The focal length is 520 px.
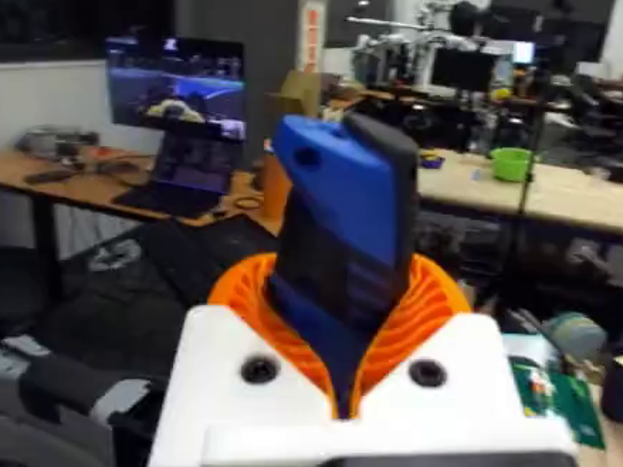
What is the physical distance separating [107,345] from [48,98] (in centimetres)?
119.5

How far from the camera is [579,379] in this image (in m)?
0.862

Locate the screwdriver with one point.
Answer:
(342, 239)

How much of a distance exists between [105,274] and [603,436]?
2555 mm

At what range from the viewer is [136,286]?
2717mm

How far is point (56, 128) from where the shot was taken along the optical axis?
7.655ft

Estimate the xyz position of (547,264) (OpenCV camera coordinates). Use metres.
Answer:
(1.090, 0.145, 2.374)

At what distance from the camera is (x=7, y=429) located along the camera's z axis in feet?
1.694

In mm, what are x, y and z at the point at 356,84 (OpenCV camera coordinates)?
(428, -1405, 4852)

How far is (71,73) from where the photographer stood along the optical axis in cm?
258.1

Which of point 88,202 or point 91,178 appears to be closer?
point 88,202

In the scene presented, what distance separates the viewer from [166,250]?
1.220m

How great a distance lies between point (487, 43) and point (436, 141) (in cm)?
324.0

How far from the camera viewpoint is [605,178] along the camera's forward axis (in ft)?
8.694

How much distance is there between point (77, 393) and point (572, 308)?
7.052 ft

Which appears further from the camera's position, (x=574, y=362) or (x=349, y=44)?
(x=349, y=44)

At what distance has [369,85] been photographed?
15.914 ft
